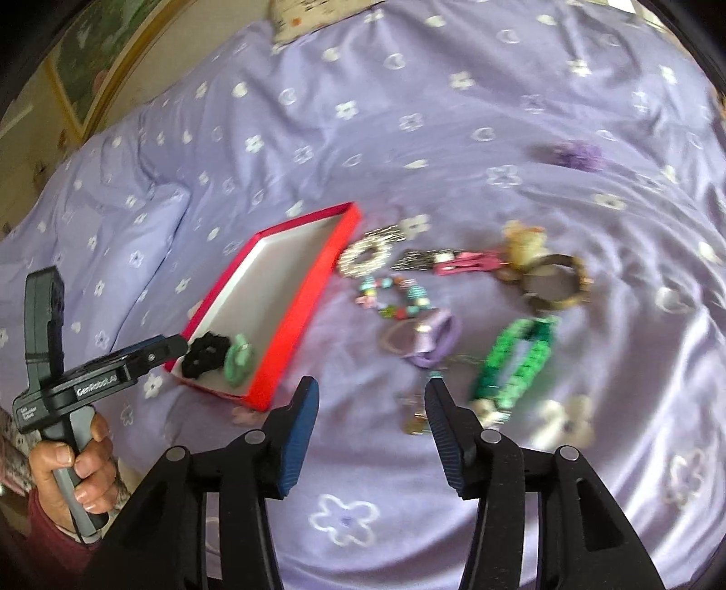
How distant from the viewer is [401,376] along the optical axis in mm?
194

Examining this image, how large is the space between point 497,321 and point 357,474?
0.15 metres

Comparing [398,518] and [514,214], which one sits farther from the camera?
[514,214]

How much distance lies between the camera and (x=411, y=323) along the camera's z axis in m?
0.23

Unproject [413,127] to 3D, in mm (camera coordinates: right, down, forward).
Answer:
(84, -350, 446)

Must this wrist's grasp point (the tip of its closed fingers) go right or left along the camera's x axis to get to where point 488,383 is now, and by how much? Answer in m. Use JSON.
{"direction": "right", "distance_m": 0.071}

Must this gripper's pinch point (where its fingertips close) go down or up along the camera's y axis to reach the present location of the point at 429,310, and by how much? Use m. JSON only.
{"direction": "up", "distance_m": 0.037}

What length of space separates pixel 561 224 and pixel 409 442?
9.69 inches

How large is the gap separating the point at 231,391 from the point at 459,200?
13.11 inches

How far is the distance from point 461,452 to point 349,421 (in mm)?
124

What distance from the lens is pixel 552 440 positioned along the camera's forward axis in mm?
121

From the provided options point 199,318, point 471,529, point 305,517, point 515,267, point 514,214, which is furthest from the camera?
point 199,318

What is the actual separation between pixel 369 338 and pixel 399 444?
0.319 ft

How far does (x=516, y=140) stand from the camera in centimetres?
34.2

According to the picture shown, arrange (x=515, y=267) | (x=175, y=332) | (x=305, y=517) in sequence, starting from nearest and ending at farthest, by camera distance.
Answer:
1. (x=305, y=517)
2. (x=515, y=267)
3. (x=175, y=332)

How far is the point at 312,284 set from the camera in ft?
0.91

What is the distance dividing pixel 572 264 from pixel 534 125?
1.113 feet

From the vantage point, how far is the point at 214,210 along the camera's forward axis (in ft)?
2.07

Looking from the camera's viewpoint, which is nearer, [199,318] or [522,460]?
[522,460]

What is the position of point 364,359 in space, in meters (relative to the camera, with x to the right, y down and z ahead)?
(-0.004, 0.038, 0.217)

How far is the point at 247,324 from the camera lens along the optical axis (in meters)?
0.32

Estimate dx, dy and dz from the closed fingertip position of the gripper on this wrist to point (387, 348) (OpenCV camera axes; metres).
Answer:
(0.014, -0.007, 0.089)

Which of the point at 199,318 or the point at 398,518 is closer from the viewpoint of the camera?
the point at 398,518

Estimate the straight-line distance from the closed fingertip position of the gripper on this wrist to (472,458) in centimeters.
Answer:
6.7

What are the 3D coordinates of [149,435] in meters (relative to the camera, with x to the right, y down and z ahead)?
(-0.288, 0.163, 0.255)

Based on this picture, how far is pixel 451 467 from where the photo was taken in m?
0.08

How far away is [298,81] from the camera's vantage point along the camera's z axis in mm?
439
